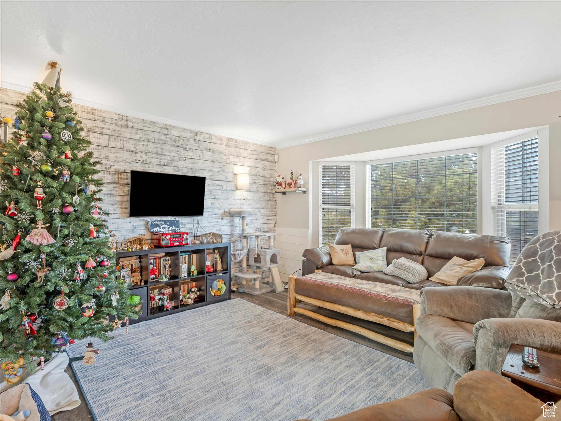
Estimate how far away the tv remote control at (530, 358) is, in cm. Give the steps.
Opposite edges: (531, 347), (531, 367)
Physical size across the view ≈ 7.3 cm
Size in pixels = 367 - 347 = 20 px
Focal length ≈ 290 px
Distance from the camera = focal length · physical size / size in pixels = 290 · 7.3 / 20 = 105.8 cm
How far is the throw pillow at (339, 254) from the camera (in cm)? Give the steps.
Opposite edges: (327, 244), (354, 264)
Physical size across the view ≈ 45.2 cm
Size in pixels = √((354 - 327)² + (264 - 244)²) = 34 px
Distance from the camera = focal length · physical size / size in pixels = 290 · 45.2 / 34 = 385.5 cm
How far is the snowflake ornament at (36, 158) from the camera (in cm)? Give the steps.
Opposite edges: (27, 158), (44, 158)
Physical size across the view ≈ 12.1 cm
Size in pixels = 44 - 27 = 17 px
Distance from the camera = focal length · physical size / size in pixels = 290 · 12.1 / 17 = 206.4 cm
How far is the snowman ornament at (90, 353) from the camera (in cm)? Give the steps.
Opposite edges: (91, 342), (84, 364)
Physical size across the view ≈ 18.0 cm
Size in pixels = √((91 - 84)² + (364 - 342)²) = 23 px
Distance from the camera = focal length · physical size / size in pixels = 290 · 18.0 / 23 = 227.0 cm
